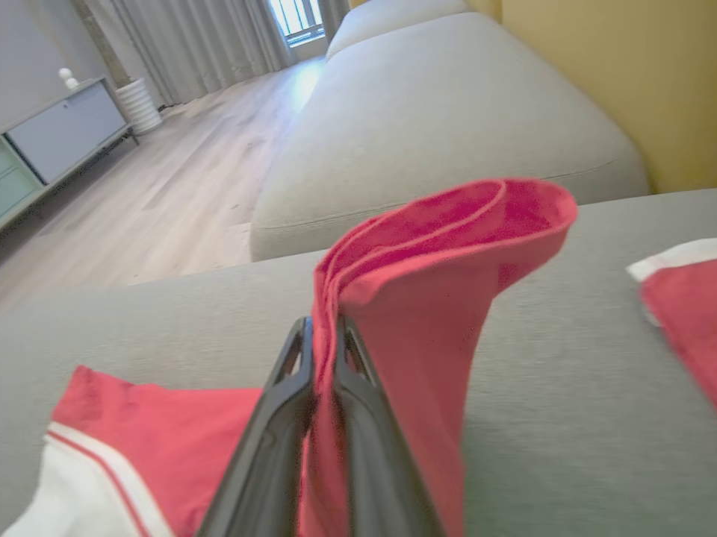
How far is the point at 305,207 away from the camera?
0.544 meters

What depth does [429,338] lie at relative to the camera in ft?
0.430

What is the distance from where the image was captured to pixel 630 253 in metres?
0.293

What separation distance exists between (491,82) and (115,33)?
3.520 meters

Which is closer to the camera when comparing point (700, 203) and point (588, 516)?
point (588, 516)

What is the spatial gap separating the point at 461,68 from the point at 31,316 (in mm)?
849

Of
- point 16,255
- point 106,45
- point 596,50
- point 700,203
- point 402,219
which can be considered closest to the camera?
point 402,219

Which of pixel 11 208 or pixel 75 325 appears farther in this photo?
pixel 11 208

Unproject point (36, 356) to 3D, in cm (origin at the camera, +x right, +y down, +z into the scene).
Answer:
(-36.0, 9.8, 36.4)

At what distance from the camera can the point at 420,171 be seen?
0.521 m

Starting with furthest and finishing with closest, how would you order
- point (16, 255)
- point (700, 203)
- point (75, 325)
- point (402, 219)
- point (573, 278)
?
point (16, 255), point (75, 325), point (700, 203), point (573, 278), point (402, 219)

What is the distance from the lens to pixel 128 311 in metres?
0.392

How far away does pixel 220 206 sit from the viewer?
147.8 centimetres

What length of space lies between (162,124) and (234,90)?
0.685 meters

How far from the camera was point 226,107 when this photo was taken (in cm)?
284.1

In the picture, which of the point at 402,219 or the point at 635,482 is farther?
the point at 635,482

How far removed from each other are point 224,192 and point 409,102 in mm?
1113

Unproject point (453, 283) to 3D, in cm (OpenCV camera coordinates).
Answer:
(2.9, 0.5, 11.9)

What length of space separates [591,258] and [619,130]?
0.317m

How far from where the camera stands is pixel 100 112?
2.377 meters

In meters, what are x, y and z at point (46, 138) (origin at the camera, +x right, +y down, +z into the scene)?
(-1.786, -0.758, 1.949)

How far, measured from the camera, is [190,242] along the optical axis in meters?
1.306

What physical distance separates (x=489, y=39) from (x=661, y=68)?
0.520m
